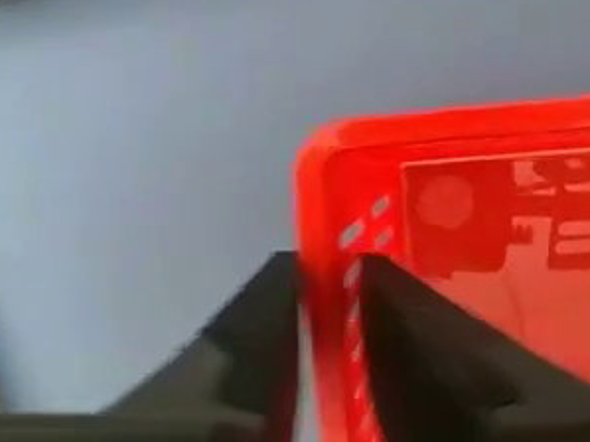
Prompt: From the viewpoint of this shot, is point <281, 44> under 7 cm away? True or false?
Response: false

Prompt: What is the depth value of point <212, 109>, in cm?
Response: around 14.9 cm

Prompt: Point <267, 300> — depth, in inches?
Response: around 3.4 in

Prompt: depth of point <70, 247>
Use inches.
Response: around 6.4 in

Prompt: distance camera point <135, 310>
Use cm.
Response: around 16.3 cm

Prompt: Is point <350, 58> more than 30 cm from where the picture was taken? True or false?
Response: false

